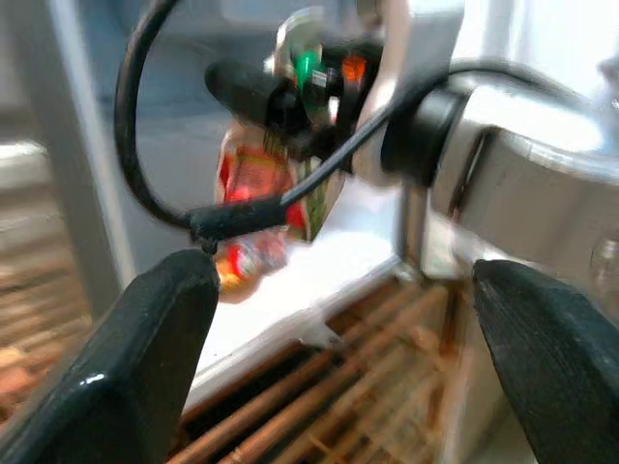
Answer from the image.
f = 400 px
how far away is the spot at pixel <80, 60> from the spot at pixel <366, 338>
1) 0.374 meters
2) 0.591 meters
1) 0.374 meters
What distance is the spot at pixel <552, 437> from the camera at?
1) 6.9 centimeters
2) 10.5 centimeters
1) 6.9 centimeters
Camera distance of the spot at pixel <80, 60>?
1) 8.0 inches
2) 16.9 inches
1) 8.0 inches
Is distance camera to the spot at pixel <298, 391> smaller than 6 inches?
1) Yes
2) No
2) No
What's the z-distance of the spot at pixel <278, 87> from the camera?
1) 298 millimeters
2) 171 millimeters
2) 171 millimeters
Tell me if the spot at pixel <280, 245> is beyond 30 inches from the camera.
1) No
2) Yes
1) No
